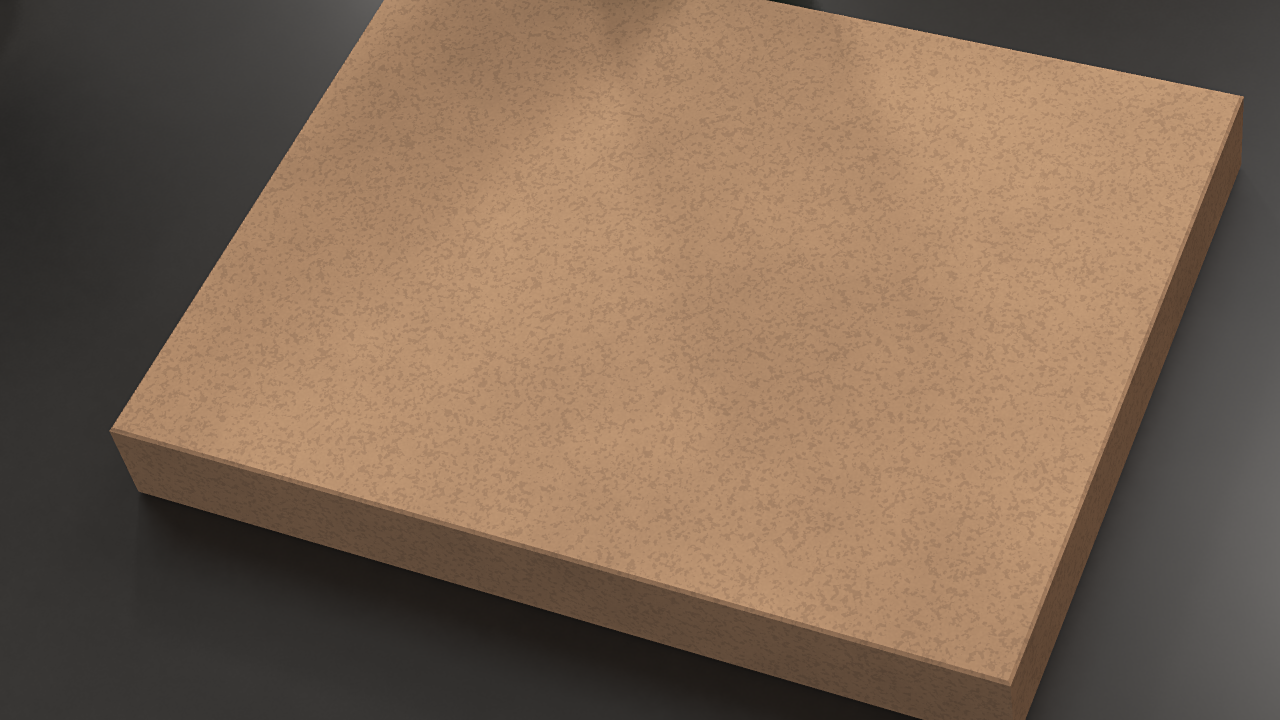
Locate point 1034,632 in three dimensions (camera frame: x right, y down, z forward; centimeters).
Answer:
(8.9, 6.2, 64.3)

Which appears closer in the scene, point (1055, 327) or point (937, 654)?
point (937, 654)

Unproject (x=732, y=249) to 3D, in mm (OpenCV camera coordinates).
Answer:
(24, -28, 722)

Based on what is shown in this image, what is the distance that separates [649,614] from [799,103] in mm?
154

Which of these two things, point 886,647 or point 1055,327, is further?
point 1055,327

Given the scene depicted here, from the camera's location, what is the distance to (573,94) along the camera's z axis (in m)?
0.76

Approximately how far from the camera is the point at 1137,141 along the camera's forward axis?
2.378ft

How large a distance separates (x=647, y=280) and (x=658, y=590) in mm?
93

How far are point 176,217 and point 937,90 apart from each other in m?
0.22

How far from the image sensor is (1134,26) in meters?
0.79

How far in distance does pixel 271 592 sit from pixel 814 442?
14.3cm

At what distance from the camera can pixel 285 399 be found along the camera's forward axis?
71.2 cm

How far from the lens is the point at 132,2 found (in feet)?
2.79

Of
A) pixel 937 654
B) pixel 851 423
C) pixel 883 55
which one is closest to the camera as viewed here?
pixel 937 654

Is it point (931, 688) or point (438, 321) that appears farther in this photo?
point (438, 321)

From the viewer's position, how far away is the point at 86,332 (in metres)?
0.77

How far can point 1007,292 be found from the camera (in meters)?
0.70

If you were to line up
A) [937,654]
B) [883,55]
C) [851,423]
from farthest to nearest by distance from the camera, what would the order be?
[883,55], [851,423], [937,654]

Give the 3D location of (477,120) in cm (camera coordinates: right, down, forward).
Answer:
(-4.4, -6.4, 76.2)

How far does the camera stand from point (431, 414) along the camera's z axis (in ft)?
2.30

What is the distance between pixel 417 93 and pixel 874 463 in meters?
0.18

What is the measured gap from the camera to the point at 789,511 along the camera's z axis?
669 millimetres

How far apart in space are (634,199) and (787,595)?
0.13 m
